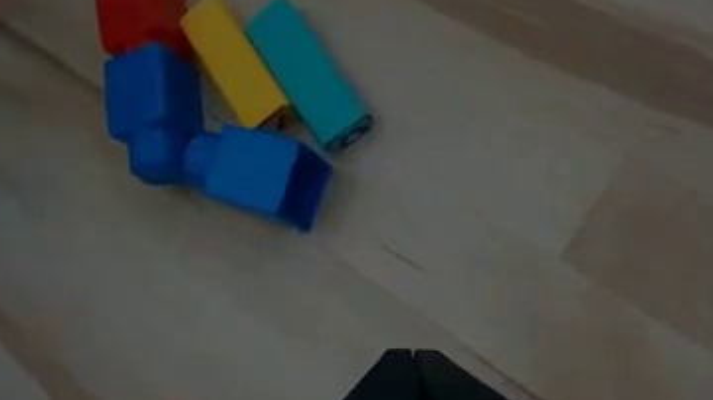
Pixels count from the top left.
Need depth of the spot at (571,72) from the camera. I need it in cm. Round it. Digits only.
26

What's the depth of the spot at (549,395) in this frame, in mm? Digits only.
230

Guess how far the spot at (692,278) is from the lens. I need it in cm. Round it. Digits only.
22

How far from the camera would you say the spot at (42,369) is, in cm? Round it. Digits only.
31

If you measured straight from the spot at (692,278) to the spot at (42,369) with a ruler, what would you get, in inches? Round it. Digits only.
12

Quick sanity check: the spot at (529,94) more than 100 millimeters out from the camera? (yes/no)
Yes

